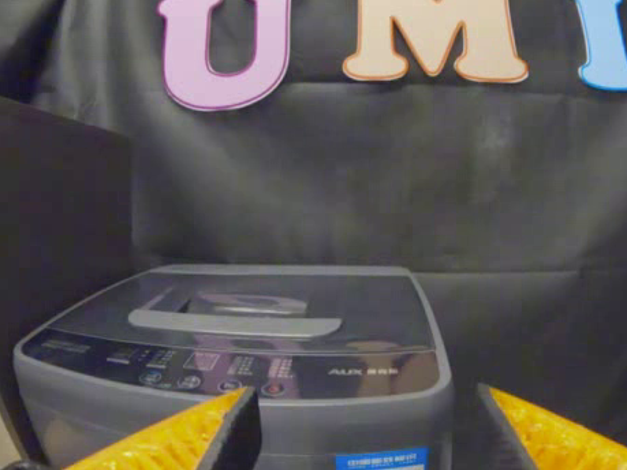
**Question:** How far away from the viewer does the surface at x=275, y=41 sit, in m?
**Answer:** 0.742 metres

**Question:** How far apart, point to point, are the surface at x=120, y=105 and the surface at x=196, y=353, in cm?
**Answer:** 71.1 centimetres

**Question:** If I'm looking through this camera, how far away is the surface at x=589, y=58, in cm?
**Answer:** 67.6 centimetres

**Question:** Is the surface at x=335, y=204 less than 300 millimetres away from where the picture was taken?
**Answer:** No

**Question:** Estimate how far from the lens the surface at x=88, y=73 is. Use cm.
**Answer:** 82.0 centimetres

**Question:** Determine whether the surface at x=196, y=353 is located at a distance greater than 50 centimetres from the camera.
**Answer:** No

